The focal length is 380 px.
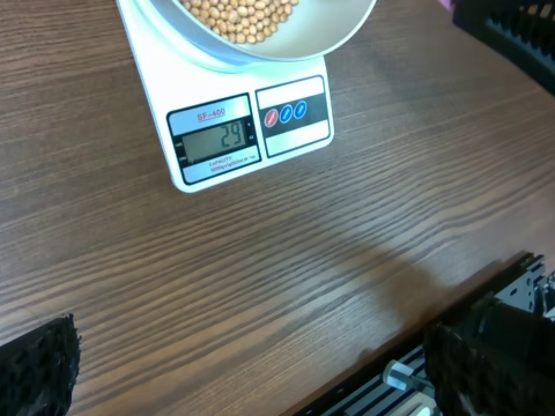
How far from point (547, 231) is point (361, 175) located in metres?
0.377

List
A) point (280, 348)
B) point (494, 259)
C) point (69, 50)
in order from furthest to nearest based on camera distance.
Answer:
point (494, 259) > point (280, 348) > point (69, 50)

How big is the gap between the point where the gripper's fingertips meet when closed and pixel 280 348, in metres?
0.282

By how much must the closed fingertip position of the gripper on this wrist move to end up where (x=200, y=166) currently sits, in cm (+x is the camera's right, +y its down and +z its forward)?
(-5.3, -6.5, 18.6)

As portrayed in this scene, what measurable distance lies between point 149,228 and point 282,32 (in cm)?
17.4

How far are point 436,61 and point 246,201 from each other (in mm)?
270

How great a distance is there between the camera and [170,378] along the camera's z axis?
1.006 feet

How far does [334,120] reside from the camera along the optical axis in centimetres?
35.8

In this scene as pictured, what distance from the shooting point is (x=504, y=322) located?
0.433 metres

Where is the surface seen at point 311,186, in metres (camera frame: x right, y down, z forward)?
(0.031, -0.020, 0.353)

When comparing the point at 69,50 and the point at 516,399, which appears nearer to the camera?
the point at 516,399

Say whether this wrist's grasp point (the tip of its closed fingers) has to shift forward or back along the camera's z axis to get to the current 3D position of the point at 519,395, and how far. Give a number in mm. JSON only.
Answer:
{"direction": "back", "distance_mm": 27}

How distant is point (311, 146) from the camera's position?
331 mm

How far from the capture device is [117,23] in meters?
0.257

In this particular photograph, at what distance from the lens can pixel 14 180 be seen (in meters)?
0.237

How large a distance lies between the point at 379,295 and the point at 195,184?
246 mm

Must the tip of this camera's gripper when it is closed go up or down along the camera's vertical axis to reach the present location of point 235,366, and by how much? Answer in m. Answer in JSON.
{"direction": "down", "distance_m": 0.110}

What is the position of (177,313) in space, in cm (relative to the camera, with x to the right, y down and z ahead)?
(-8.2, 8.7, 30.3)

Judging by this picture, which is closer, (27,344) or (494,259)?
(27,344)

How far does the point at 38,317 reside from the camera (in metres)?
0.253

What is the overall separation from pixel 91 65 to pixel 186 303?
19.3 cm

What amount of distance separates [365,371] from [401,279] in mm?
109

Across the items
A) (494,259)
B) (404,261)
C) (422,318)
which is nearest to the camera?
(404,261)

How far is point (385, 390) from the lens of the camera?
1.352 ft

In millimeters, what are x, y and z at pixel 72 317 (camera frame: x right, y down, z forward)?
(-149, 79, 263)

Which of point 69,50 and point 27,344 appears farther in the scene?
point 69,50

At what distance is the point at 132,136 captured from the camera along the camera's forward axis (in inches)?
10.62
